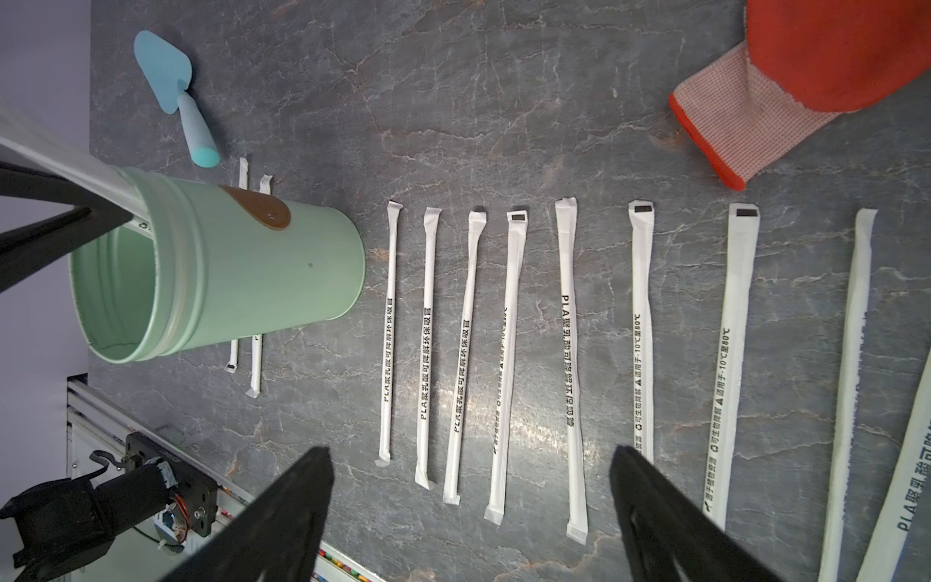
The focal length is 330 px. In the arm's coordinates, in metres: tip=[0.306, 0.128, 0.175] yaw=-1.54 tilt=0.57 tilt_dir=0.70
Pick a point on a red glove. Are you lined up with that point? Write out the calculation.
Red glove: at (826, 55)
Where the gripper would land: (548, 349)
Error right in the image ≈ 0.144 m
Error up in the image ≈ 0.163 m
Image right, in the arm's axes = (cos(yaw), sin(yaw)) = (cos(-1.54), sin(-1.54)) = (0.031, -1.000)
Image up, in the arm's axes = (-sin(yaw), cos(yaw)) = (1.000, 0.031)
Move = error right × image right + error up × image up = 0.144 × (0.031, -1.000) + 0.163 × (1.000, 0.031) = (0.167, -0.139) m
New position = tip + move = (0.306, 0.128) + (0.167, -0.139) = (0.473, -0.011) m
Distance to move = √(0.167² + (-0.139)²) = 0.217 m
Lined up (within 0.02 m)? 0.217 ≥ 0.02, so no
